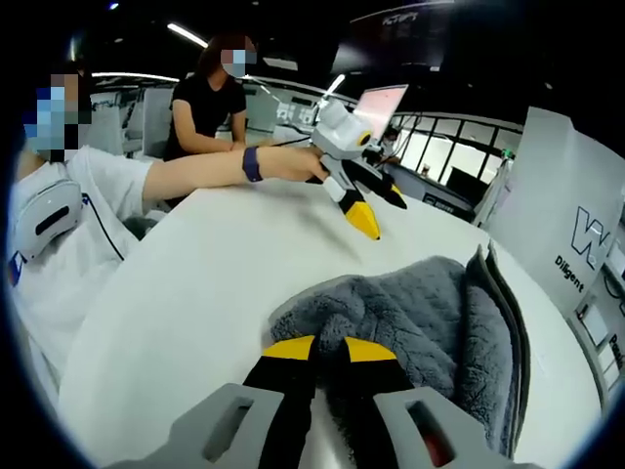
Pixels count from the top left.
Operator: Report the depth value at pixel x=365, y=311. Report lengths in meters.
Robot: 0.152 meters, roughly.
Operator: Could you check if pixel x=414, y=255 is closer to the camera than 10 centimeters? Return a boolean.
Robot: false
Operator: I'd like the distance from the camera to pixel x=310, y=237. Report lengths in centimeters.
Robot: It's roughly 26.8 centimeters from the lens.
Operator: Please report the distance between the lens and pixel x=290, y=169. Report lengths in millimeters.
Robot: 300 millimeters.
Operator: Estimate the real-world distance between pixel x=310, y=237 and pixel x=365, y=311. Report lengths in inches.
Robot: roughly 5.5 inches
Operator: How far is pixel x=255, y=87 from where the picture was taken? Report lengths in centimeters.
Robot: I'd estimate 431.7 centimeters.
